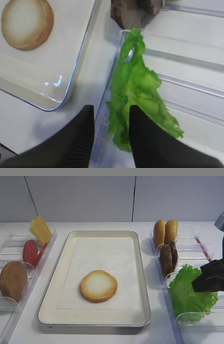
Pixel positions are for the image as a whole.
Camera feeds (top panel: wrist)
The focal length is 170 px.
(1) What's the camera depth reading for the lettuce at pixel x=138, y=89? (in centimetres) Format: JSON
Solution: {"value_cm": 12.8}
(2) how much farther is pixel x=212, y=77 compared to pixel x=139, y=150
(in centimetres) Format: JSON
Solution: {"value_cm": 10.0}
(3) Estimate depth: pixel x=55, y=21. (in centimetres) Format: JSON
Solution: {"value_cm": 26.7}
